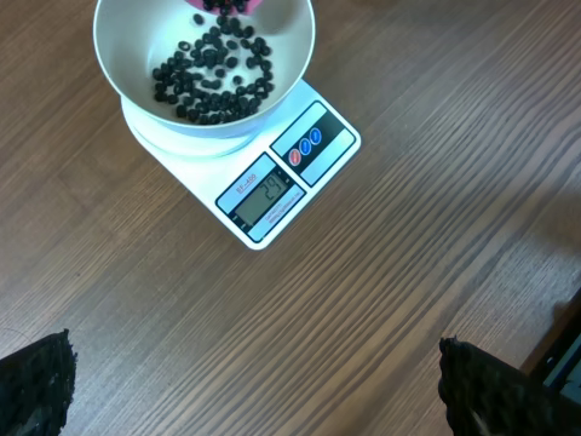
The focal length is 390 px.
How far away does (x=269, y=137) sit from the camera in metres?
0.365

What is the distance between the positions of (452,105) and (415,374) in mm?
269

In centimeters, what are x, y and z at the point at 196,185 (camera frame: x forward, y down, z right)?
(35.1, -2.9, -8.5)

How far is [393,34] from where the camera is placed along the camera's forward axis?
42.3 cm

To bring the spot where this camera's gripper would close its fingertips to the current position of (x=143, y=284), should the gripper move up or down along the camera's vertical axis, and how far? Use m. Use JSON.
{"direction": "down", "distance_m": 0.027}

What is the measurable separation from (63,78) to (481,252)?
0.448 meters

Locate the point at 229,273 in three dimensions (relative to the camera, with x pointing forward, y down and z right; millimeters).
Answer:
(363, 51, -57)

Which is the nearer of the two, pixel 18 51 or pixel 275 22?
pixel 275 22

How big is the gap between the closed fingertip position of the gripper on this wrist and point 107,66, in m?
0.275

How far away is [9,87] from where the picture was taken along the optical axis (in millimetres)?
371

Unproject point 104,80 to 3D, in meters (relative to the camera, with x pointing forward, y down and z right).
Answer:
(0.382, -0.138, -0.187)

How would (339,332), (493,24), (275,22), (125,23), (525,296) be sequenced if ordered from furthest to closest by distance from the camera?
1. (493,24)
2. (525,296)
3. (339,332)
4. (275,22)
5. (125,23)

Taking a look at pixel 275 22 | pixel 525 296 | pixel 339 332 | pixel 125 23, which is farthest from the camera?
pixel 525 296

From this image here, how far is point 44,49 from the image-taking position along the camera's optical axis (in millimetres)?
381

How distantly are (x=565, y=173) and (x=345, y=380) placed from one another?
1.005 feet

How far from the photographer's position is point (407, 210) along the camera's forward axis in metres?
0.392

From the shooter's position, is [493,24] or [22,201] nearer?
[22,201]

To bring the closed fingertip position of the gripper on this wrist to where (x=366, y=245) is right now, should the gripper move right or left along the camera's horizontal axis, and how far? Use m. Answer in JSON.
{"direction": "right", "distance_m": 0.079}

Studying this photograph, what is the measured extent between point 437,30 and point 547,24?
0.125 meters

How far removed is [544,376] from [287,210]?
27.9cm

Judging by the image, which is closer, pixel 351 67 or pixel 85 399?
pixel 85 399

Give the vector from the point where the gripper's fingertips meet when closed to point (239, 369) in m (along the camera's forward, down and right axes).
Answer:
(0.255, 0.103, -0.039)

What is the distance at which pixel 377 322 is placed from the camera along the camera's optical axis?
370 millimetres

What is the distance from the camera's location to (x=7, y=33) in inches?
14.95

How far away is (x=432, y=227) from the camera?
39.1 centimetres

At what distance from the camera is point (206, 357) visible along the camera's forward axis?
1.143ft

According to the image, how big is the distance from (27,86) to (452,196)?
17.20 inches
